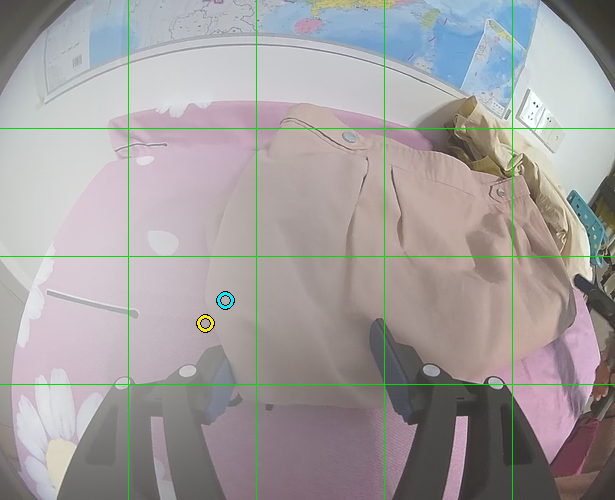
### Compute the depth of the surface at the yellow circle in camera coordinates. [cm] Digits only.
13.5

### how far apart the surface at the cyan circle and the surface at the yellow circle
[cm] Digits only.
4.3

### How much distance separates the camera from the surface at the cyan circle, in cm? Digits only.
10.7

